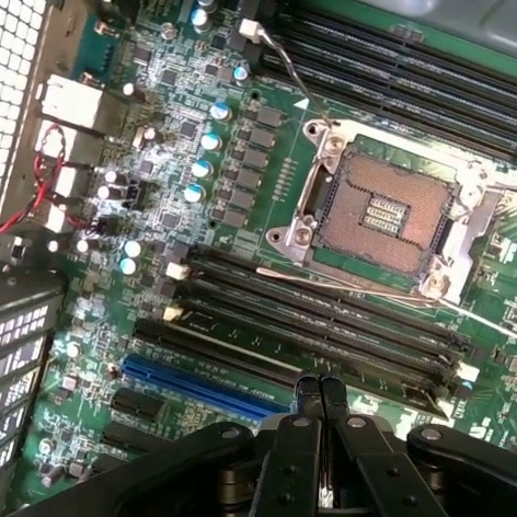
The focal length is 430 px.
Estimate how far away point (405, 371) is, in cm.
22.2
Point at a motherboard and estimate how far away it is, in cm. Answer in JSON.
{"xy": [389, 245], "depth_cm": 21.4}
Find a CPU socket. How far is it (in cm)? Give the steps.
Position in the image: (405, 215)
Edge pixels: (305, 185), (473, 239)
Size in the image = sqrt((473 - 305)**2 + (239 - 185)**2) = 176 px
Real size ~ 8.4 cm
Distance from the camera = focal length * real size / size in the image = 430 * 8.4 / 176 = 20.5 cm
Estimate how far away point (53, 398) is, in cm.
23.4
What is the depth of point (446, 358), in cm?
21.3
